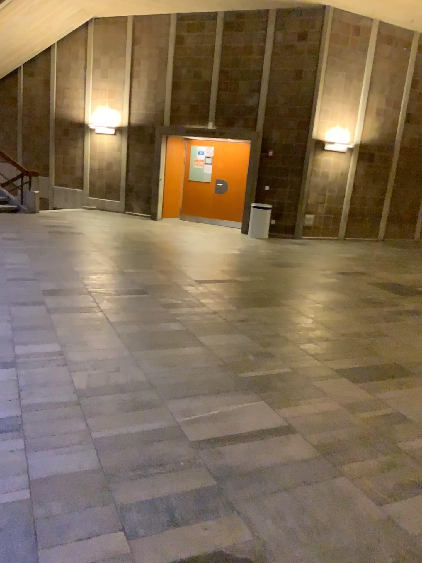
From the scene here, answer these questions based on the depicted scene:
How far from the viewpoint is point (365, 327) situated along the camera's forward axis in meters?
4.36

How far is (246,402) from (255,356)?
752 millimetres

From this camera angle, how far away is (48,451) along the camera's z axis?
7.02 ft

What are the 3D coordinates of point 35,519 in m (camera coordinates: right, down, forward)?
(-0.65, 0.91, 1.73)

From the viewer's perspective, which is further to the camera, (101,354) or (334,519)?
(101,354)

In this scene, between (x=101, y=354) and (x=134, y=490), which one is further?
(x=101, y=354)

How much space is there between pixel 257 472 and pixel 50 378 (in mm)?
1417

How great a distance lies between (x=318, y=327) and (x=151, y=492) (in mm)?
2664

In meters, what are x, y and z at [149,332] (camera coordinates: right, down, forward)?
(-0.50, 0.47, 3.82)

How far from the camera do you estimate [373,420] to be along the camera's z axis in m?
2.70

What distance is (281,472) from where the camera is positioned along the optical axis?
2.15m

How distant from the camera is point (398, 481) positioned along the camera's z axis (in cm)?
217

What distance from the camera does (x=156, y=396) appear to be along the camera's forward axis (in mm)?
2762

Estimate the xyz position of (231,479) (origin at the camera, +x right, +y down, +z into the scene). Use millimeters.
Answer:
(92, 906, 2068)

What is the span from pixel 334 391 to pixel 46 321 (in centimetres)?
232

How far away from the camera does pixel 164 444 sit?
7.49 ft

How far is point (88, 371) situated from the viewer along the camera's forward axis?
298 centimetres

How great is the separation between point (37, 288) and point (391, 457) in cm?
364

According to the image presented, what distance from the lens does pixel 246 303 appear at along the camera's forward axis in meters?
4.77

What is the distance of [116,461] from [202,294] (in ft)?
9.65
